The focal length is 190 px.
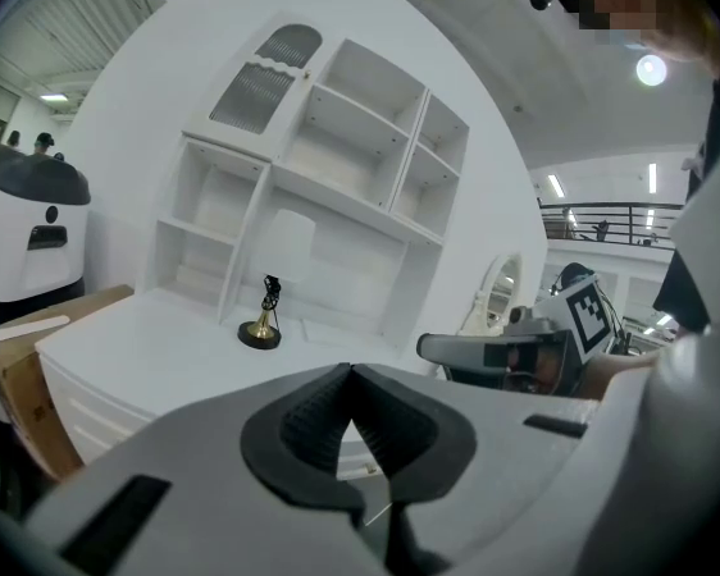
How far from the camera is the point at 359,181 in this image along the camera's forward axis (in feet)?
2.630

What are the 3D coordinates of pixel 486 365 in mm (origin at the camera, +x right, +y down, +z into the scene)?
(106, 66, 143)

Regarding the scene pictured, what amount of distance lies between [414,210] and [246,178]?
0.802 meters

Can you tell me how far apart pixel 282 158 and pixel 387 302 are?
807 millimetres

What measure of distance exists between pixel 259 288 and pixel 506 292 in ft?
6.193

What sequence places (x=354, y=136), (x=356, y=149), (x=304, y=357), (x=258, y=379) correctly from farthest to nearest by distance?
(x=356, y=149), (x=354, y=136), (x=304, y=357), (x=258, y=379)

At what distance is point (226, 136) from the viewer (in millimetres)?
377

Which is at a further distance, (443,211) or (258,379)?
(443,211)

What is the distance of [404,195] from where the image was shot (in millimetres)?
904

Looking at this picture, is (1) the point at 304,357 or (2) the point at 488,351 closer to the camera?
(2) the point at 488,351

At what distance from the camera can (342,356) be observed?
65.1cm

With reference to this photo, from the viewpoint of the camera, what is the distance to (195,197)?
1.773ft

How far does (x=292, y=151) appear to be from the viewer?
0.668 m

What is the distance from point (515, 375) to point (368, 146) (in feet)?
3.019

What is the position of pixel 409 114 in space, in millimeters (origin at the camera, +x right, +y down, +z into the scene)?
(222, -748, 643)

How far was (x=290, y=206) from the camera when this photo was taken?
2.406ft

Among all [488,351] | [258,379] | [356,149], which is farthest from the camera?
[356,149]

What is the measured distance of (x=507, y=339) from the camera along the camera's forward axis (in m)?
0.143

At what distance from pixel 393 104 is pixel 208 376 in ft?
4.097

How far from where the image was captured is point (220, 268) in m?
0.672

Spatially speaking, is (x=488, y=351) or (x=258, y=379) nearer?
(x=488, y=351)

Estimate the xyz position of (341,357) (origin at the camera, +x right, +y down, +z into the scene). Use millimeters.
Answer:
(-62, 240, 644)

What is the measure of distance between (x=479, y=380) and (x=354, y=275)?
0.768 metres
